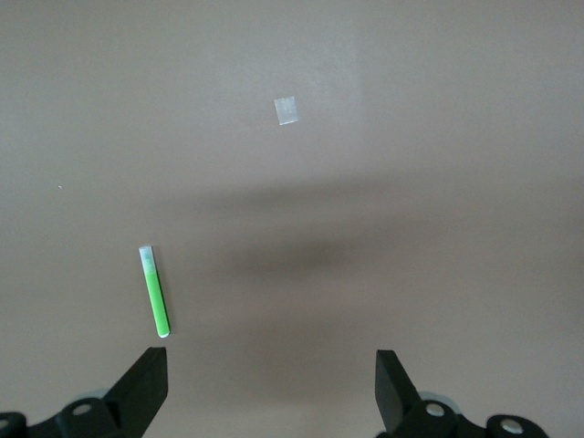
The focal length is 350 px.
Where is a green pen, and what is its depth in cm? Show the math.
Pixel: (154, 293)
Edges: (145, 246), (165, 336)
Size in pixels = sqrt((165 - 145)^2 + (336 - 246)^2) = 92 px
Physical size: about 13.2 cm
Distance from the camera = focal length * physical size / size in pixels = 350 * 13.2 / 92 = 50.2 cm
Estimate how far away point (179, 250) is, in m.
0.467
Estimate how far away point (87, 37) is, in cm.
40.3
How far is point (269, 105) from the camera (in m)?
0.422
